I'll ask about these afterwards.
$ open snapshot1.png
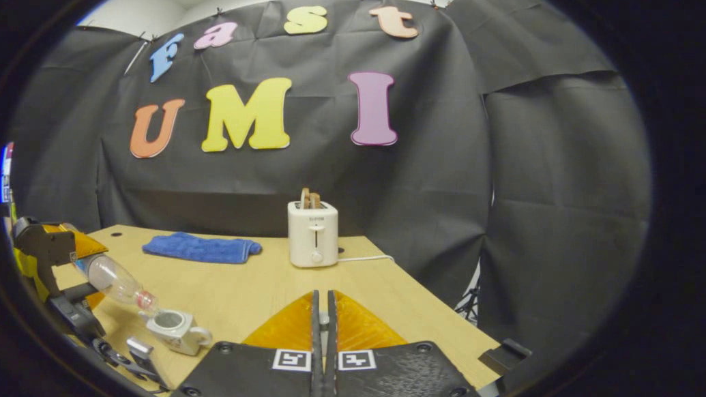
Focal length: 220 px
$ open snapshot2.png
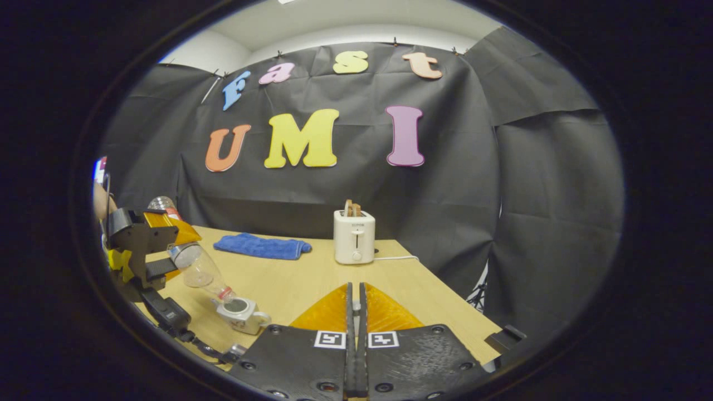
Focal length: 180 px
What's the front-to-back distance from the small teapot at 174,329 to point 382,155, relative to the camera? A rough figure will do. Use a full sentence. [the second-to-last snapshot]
From the camera, point 382,155 is more distant than the small teapot at 174,329 by 588 millimeters.
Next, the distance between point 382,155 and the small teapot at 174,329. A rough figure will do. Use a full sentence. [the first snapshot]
The estimated distance from the small teapot at 174,329 to point 382,155 is 731 millimeters.
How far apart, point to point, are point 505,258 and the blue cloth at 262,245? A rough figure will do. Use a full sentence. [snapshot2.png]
Measured point to point, point 505,258 and the blue cloth at 262,245 are 920 millimeters apart.
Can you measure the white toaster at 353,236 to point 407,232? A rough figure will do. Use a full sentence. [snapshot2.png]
Measured point to point, the white toaster at 353,236 and point 407,232 are 339 millimeters apart.
